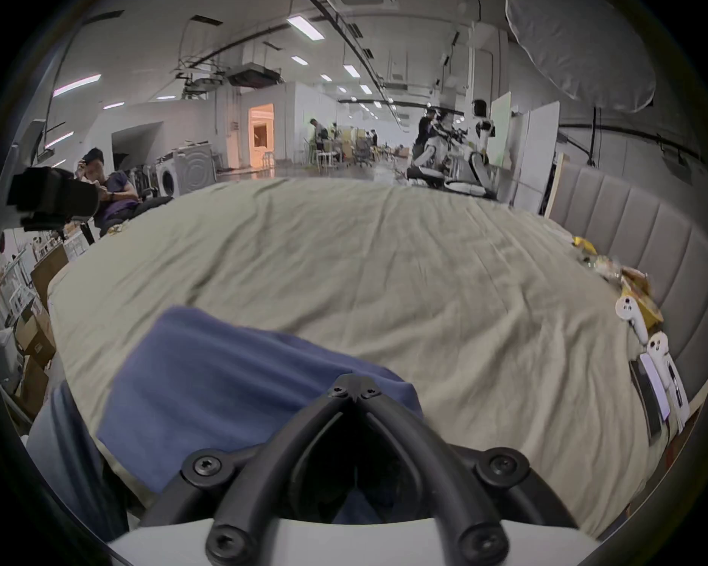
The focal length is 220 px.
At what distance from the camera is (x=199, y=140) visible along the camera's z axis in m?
4.644

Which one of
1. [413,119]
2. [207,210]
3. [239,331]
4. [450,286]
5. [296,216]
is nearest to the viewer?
[239,331]

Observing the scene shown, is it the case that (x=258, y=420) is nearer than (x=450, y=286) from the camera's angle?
Yes

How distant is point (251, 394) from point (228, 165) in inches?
306.29

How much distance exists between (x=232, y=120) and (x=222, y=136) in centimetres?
64.7

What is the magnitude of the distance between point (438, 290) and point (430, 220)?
29.3cm

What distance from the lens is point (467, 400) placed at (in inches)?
5.66

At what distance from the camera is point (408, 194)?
2.426 feet

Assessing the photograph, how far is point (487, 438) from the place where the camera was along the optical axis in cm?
11.5

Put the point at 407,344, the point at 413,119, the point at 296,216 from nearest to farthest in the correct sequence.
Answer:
the point at 407,344
the point at 296,216
the point at 413,119

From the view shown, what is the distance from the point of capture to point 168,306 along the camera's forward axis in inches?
8.10

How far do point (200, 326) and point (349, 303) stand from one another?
0.513 feet

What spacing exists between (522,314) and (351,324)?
9.01 inches

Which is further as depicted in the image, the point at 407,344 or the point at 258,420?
the point at 407,344

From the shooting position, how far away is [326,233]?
38.8cm

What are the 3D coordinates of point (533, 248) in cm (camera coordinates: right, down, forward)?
(46.4, -9.2, 42.5)

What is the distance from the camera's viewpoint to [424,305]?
240 millimetres

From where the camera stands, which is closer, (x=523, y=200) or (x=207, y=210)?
(x=207, y=210)

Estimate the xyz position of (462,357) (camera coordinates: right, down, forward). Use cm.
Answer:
(10.4, 7.1, 18.1)

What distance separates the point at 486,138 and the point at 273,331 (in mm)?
2966

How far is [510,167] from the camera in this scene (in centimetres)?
252.4

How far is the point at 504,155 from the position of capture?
2484 mm

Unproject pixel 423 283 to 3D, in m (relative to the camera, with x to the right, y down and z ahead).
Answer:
(0.092, 0.000, 0.276)
